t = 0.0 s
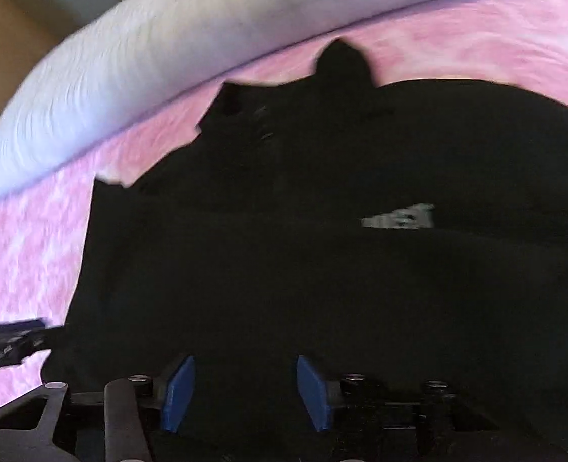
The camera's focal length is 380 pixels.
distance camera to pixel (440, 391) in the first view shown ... 88 mm
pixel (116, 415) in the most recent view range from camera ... 69 mm
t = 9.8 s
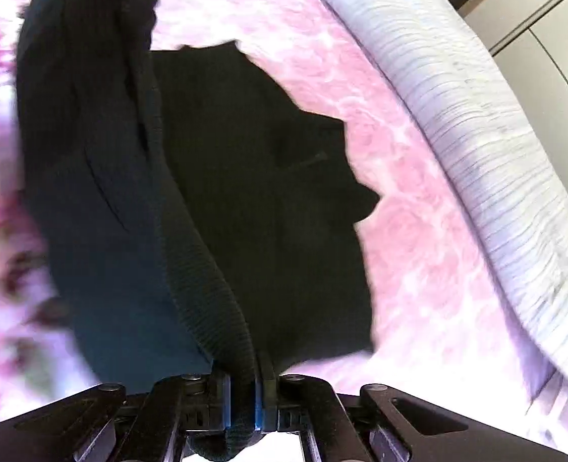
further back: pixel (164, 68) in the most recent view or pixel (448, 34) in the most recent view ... pixel (448, 34) in the most recent view
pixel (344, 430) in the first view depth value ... 69 mm
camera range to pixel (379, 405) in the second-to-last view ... 82 mm
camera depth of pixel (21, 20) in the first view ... 1386 mm
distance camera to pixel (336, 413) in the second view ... 73 mm
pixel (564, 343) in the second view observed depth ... 567 mm
